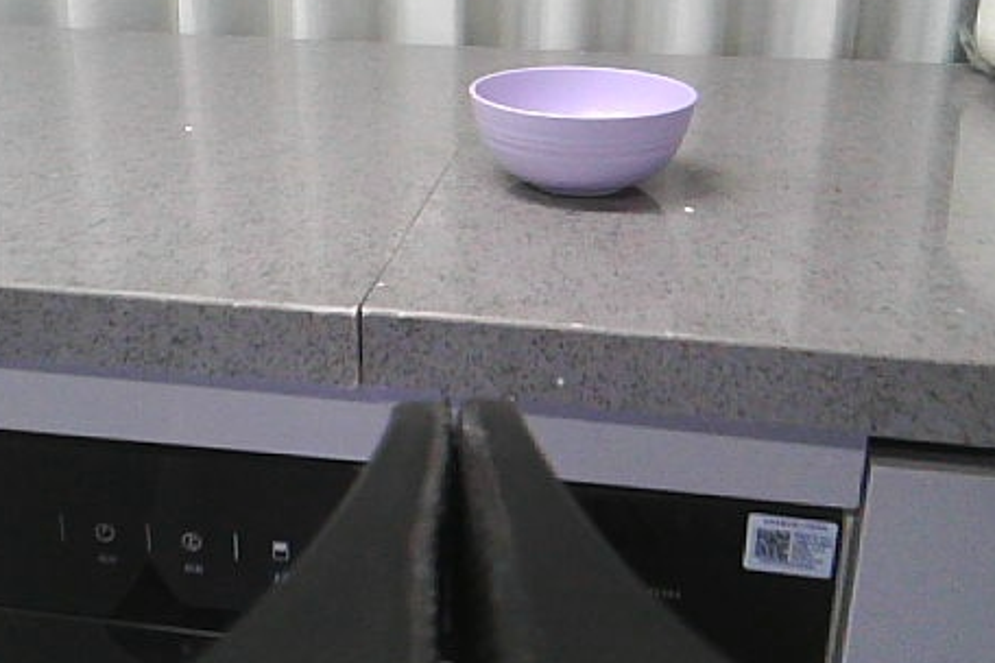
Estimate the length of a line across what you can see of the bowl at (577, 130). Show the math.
Actual size ~ 11.4 cm
Edge pixels: (481, 130), (684, 130)
Size in the image = 684 - 481 = 203 px
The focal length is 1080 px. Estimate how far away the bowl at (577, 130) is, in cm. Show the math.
Distance = focal length * actual size / size in the image = 1080 * 11.4 / 203 = 60.7 cm
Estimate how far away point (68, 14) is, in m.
1.156
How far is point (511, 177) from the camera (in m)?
0.662
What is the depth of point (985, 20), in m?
0.931
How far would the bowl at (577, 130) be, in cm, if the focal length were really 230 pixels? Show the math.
Distance = focal length * actual size / size in the image = 230 * 11.4 / 203 = 12.9 cm
